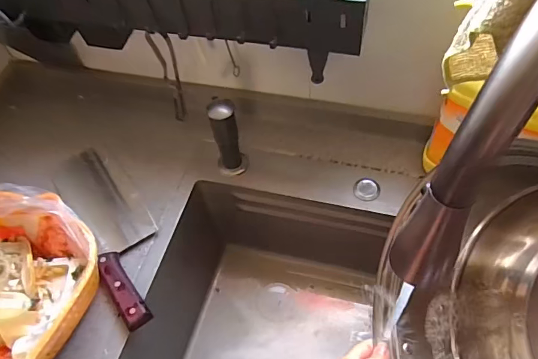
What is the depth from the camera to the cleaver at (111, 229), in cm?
58.0
